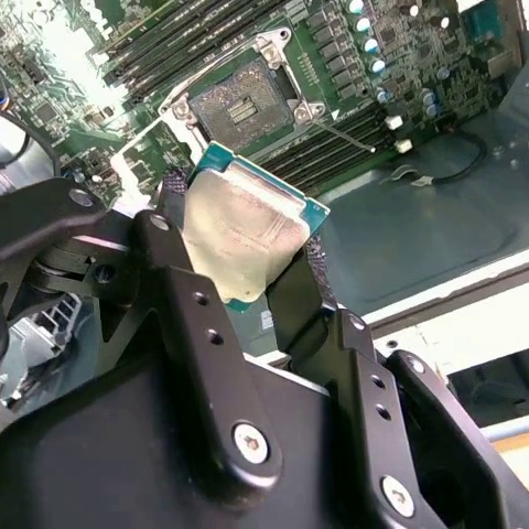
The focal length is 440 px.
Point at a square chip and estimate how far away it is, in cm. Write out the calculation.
Pixel: (239, 110)
Edges: (205, 127), (278, 88)
Size in pixels = √((278 - 205)² + (127 - 88)²) = 83 px
Real size ≈ 5.7 cm
Distance = focal length · real size / size in pixels = 440 · 5.7 / 83 = 30.2 cm
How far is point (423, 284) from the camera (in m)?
0.223
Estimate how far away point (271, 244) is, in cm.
14.5
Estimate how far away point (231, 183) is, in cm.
13.4
